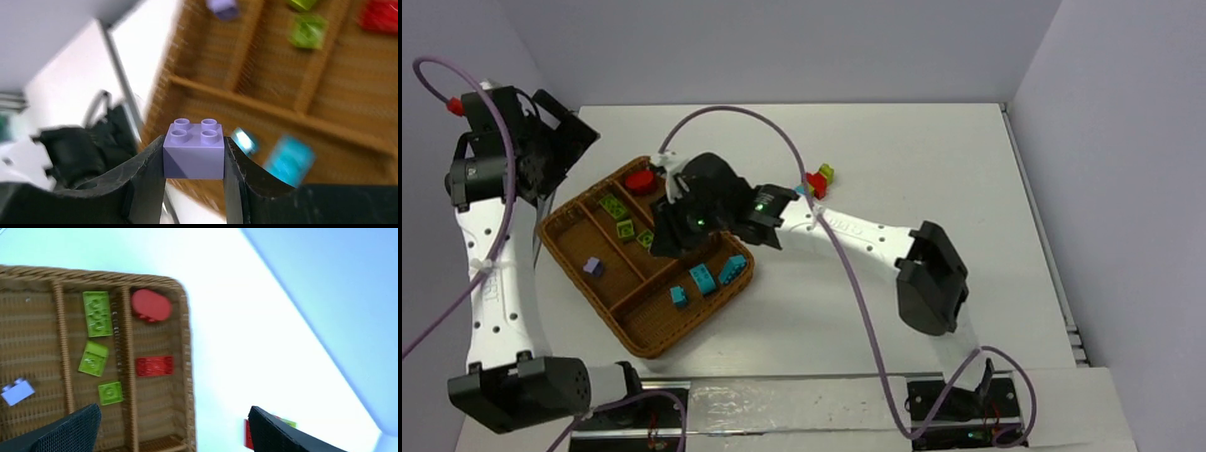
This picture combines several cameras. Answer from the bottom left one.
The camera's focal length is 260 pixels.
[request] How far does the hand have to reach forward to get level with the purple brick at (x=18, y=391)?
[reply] 11.2 centimetres.
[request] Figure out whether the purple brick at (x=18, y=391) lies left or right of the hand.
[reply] Left.
